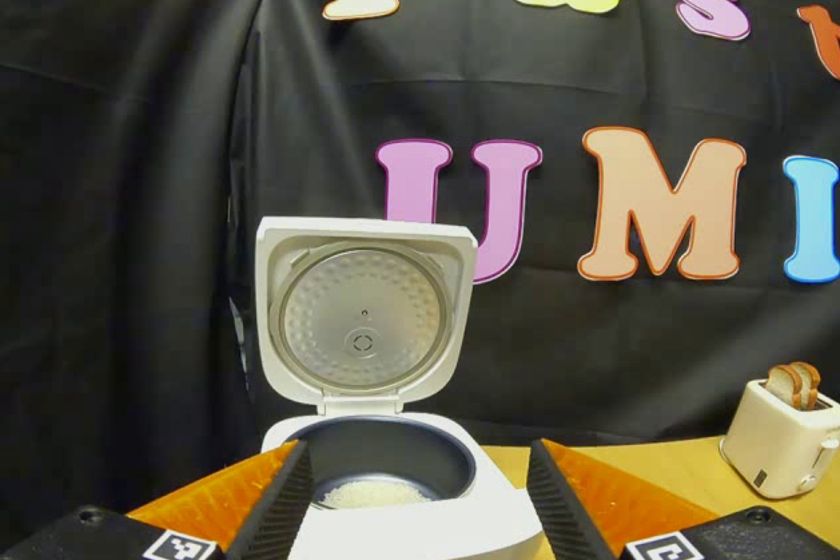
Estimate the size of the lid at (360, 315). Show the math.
Actual size: about 22.8 cm
Edges: (256, 313), (465, 318)
Apparent size = sqrt((465 - 256)^2 + (318 - 313)^2) = 209 px
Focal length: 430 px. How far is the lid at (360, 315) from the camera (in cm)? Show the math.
Depth = focal length * actual size / apparent size = 430 * 22.8 / 209 = 46.9 cm
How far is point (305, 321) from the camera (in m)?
0.44
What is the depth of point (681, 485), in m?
0.47
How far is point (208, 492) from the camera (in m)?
0.10
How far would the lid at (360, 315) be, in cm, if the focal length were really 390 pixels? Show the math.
Depth = focal length * actual size / apparent size = 390 * 22.8 / 209 = 42.5 cm
